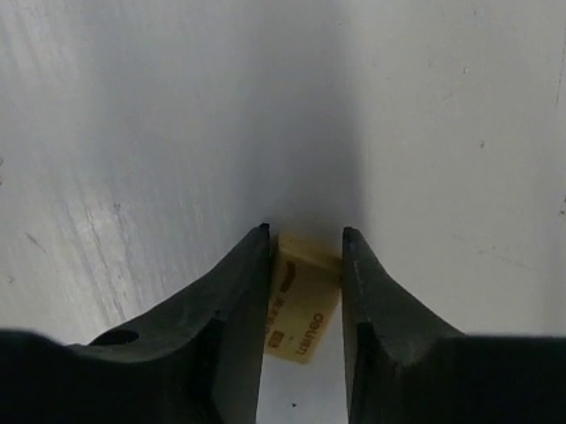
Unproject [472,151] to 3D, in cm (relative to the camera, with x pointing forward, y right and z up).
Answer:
(14.2, 5.2, 1.7)

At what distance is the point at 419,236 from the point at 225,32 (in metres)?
0.078

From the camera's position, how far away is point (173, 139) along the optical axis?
13.8 cm

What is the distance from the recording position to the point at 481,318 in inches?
6.51

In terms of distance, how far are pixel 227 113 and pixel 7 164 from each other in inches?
2.26

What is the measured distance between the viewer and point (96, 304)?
0.516 feet

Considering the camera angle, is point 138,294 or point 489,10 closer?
point 489,10

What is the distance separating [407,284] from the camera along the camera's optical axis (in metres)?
0.159

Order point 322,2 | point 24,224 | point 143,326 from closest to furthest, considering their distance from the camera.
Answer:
point 143,326
point 322,2
point 24,224

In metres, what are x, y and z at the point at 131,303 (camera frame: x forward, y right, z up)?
(0.157, -0.043, -0.026)

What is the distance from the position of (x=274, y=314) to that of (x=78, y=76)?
78mm

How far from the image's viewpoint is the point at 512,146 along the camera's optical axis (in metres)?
0.142

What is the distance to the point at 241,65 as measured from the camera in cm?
13.1

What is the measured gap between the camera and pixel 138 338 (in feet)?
0.251

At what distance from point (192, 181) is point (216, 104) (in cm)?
2.2

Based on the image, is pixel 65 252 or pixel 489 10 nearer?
pixel 489 10

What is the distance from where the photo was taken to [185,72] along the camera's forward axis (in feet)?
0.430

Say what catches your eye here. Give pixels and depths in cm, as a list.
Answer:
- eraser (302, 304): 14.5 cm
